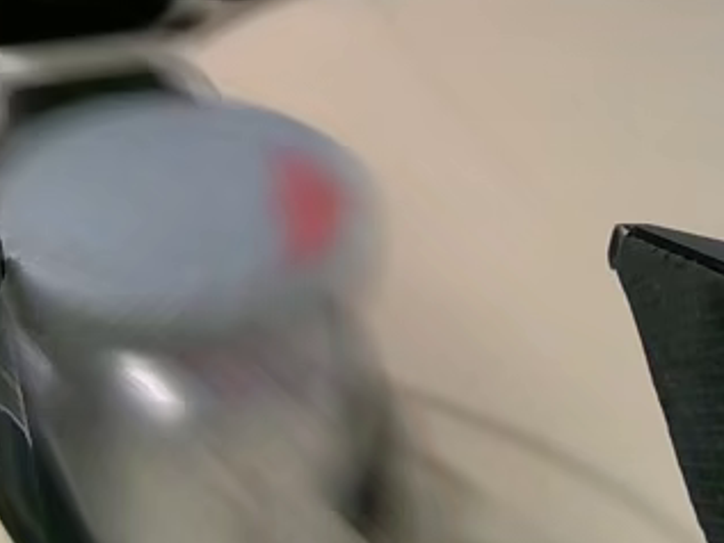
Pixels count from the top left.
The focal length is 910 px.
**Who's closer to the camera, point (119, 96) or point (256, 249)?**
point (256, 249)

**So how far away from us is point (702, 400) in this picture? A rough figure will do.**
about 0.09 meters

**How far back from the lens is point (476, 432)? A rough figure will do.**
about 0.34 meters

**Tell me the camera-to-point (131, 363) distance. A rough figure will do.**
about 0.10 meters

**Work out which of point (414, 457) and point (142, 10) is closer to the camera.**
point (142, 10)

